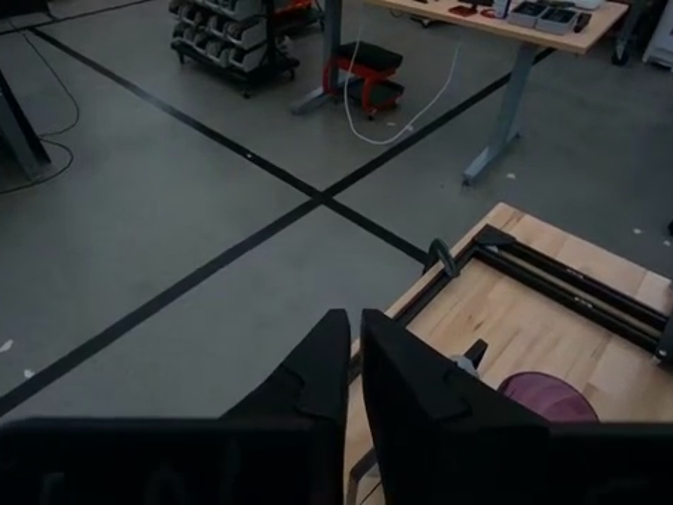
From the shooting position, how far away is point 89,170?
2544mm

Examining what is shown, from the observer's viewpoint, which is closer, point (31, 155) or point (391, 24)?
point (31, 155)

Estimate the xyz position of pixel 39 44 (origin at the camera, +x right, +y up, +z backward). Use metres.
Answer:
(-2.598, 1.824, -3.854)

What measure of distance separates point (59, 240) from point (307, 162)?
137.5 cm

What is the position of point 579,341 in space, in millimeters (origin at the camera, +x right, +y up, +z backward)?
(374, -137, -708)

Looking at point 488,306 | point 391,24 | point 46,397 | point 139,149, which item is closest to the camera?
point 488,306

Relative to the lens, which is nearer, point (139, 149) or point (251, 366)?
point (251, 366)

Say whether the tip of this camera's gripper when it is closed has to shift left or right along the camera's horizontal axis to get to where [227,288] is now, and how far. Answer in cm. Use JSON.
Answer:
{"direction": "left", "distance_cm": 47.6}

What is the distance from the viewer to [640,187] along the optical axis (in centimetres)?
259.0

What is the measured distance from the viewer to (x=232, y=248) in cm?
212.3

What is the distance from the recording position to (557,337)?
70.7 cm

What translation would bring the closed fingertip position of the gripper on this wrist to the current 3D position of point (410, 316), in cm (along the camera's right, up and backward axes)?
(10.7, -7.9, -59.8)

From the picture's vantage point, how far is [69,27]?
13.731 ft

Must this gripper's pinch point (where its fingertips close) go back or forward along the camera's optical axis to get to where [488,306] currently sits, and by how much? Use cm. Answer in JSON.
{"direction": "forward", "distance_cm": 63.2}

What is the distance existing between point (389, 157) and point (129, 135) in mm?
1642

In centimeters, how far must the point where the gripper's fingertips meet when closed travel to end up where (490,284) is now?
71.7

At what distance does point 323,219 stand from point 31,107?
7.640ft

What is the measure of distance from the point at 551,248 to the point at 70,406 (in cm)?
157.1

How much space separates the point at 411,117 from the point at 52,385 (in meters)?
2.581

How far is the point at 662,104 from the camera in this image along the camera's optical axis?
3.375m

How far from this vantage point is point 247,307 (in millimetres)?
1868

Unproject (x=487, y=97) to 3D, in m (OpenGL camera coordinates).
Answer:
(1.106, 1.140, -3.381)

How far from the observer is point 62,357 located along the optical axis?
1656 millimetres

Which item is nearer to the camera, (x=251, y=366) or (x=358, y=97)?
(x=251, y=366)

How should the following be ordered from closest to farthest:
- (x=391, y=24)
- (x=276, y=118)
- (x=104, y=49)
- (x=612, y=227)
(x=612, y=227), (x=276, y=118), (x=104, y=49), (x=391, y=24)

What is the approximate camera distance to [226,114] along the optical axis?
309.2cm

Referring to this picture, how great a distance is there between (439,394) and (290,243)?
6.950 ft
